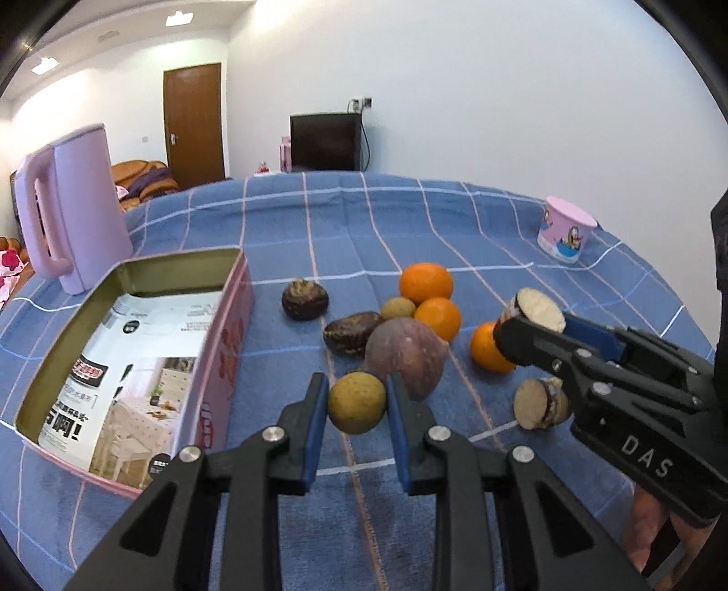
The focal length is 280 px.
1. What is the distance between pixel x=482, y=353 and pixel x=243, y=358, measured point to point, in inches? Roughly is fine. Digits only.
7
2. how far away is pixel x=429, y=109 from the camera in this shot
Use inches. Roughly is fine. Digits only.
43
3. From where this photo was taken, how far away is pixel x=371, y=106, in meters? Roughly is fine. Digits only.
1.35
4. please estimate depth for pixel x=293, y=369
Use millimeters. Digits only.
181
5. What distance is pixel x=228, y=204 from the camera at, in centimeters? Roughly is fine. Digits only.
35
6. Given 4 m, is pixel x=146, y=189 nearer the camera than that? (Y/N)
Y
